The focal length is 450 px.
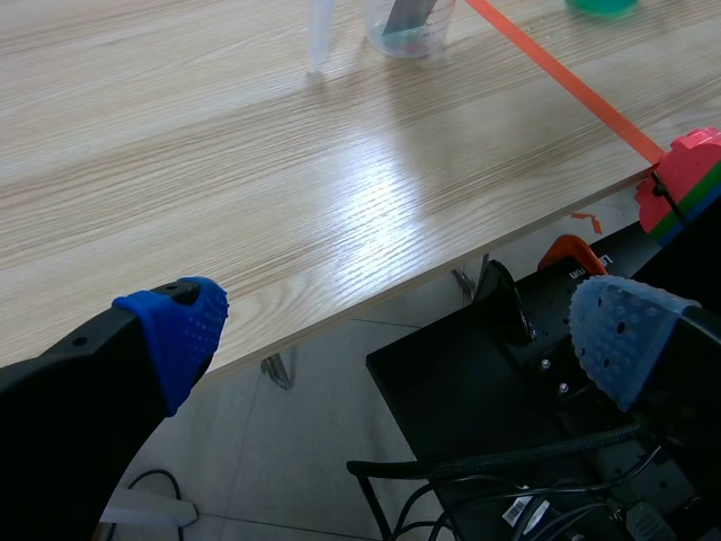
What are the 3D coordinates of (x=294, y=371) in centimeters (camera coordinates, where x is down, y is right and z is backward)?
(20.5, -15.5, -98.7)

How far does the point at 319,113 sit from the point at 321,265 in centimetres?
14.5

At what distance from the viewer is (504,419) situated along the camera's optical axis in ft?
1.526

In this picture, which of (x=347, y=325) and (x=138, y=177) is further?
(x=347, y=325)

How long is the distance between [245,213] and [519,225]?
0.192 metres

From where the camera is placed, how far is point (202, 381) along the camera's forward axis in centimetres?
25.2

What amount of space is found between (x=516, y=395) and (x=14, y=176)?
1.610 feet

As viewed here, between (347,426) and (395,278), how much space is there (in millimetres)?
719

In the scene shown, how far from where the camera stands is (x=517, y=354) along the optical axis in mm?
492

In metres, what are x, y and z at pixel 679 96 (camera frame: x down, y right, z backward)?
(-0.158, 0.273, -0.379)

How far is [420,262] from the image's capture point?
29.2 centimetres

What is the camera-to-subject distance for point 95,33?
0.410 metres

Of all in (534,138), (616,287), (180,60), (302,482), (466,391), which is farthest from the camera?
(302,482)

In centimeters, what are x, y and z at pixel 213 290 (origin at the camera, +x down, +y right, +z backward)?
(0.3, -3.5, -10.4)

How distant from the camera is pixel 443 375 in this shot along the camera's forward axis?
0.494 m

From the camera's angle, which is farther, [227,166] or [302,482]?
[302,482]

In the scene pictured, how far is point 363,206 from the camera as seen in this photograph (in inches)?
12.33

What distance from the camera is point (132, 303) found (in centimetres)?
8.6

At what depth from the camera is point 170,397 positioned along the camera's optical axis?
94mm

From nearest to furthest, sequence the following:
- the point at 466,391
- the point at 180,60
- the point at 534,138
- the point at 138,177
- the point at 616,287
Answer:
1. the point at 616,287
2. the point at 138,177
3. the point at 534,138
4. the point at 180,60
5. the point at 466,391

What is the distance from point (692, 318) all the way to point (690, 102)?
1.322ft

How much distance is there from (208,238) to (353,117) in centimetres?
15.3

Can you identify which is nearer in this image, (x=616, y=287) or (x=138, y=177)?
(x=616, y=287)
